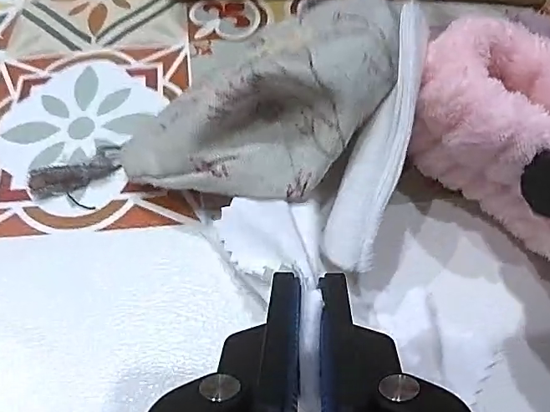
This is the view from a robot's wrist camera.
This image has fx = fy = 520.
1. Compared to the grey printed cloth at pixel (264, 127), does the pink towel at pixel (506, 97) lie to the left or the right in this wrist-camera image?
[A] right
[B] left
[A] right
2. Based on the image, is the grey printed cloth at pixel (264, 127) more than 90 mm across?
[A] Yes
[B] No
[B] No
